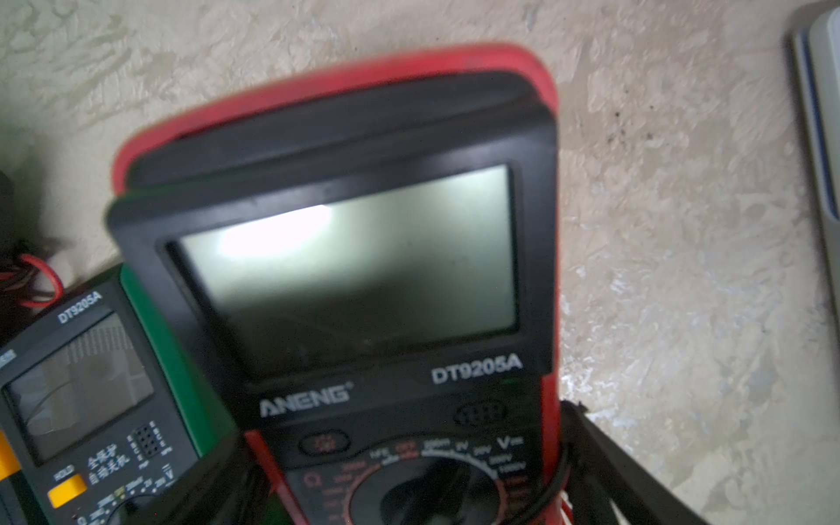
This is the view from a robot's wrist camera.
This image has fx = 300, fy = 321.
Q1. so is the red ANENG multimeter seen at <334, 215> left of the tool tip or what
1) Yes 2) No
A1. 1)

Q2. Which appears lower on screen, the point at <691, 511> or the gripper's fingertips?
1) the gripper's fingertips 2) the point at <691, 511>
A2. 2)

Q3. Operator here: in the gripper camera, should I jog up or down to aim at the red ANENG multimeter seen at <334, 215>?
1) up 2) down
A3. 1)

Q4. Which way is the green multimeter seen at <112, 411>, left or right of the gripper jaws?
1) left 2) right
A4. 1)

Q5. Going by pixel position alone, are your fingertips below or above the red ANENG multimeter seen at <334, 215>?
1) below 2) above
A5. 1)

